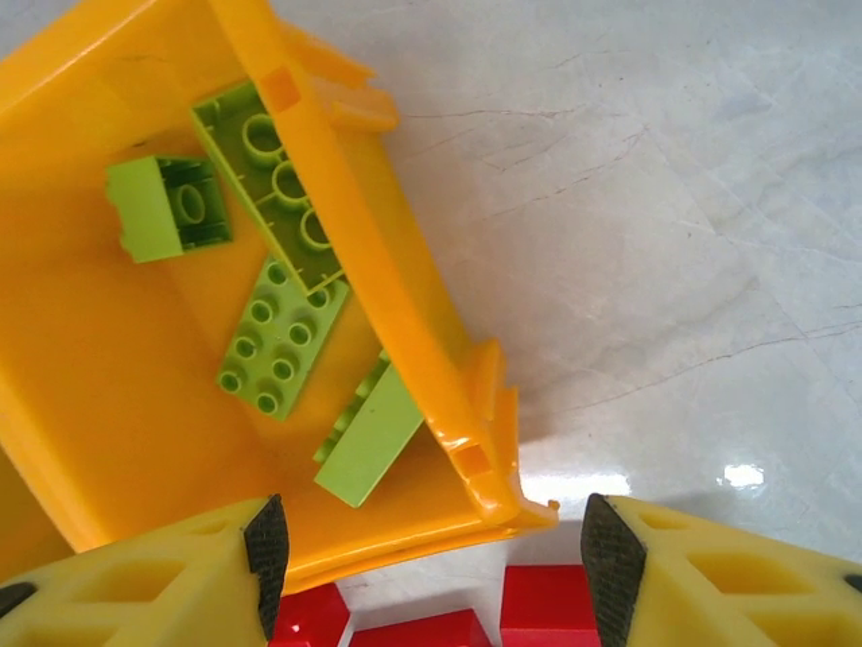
Input: Turning the image 90 degrees counterclockwise, in which half would the orange bin at (121, 432) land, top or bottom?
Output: bottom
Input: If this photo were printed as a transparency, would the lime green lego at (169, 202) appear on the left or right when viewed face-down?
Output: right
Input: Counting pixel columns from the left edge, does the lime green lego at (169, 202) come after the middle column?
Output: no
